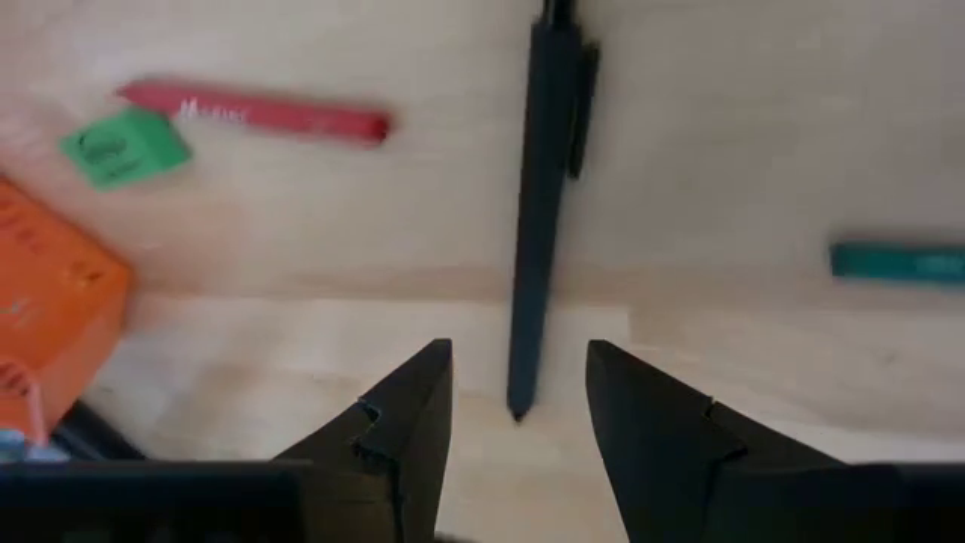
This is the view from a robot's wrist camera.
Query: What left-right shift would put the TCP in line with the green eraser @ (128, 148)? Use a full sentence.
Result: The left/right displacement of the green eraser @ (128, 148) relative to the tool tip is 4.8 in to the left.
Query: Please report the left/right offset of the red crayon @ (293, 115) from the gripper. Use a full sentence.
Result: The lateral move that lines the hand up with the red crayon @ (293, 115) is 2.3 in to the left.
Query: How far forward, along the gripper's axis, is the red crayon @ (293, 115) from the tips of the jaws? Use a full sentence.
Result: The remaining forward travel before the fingers are even with the red crayon @ (293, 115) is 1.4 in.
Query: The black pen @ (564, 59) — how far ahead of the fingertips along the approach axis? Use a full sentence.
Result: In the pointing direction, the distance still to close between the jaws and the black pen @ (564, 59) is 0.3 in.
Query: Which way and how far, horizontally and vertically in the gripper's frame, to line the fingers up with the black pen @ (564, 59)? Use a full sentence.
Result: To center the black pen @ (564, 59) on the tool axis, the gripper moves 0.2 in to the right and 2.4 in up.
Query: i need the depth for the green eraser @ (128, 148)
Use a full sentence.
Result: The camera is separated from the green eraser @ (128, 148) by 6.1 in.
